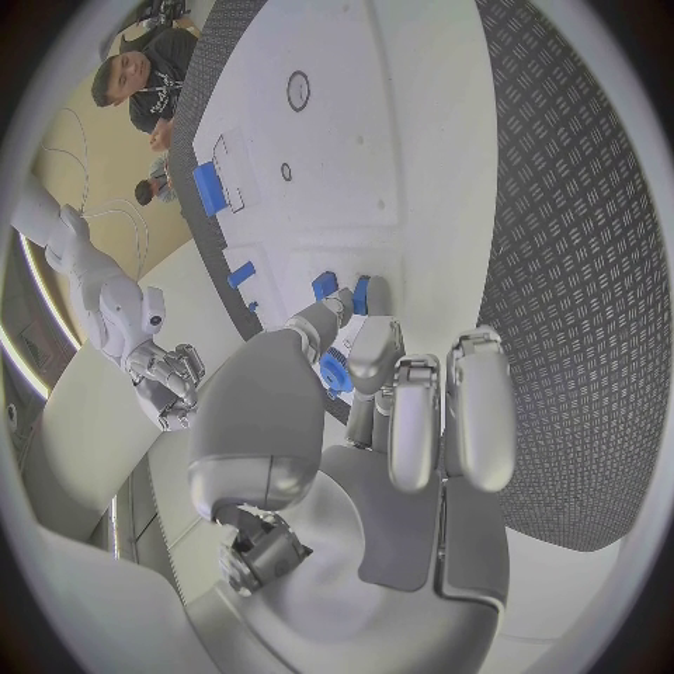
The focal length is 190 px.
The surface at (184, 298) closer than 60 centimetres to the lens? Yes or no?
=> No.
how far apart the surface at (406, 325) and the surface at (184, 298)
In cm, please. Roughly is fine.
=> ~152 centimetres
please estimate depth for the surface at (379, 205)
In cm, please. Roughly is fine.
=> Maybe 10 centimetres.
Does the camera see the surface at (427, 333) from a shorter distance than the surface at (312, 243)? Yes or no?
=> Yes.
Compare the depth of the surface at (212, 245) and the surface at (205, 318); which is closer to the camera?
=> It looks like the surface at (212, 245) is nearer.
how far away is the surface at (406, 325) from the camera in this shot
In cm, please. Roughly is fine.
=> About 14 centimetres.
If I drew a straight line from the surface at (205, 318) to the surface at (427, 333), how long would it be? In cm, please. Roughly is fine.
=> It's about 150 centimetres.
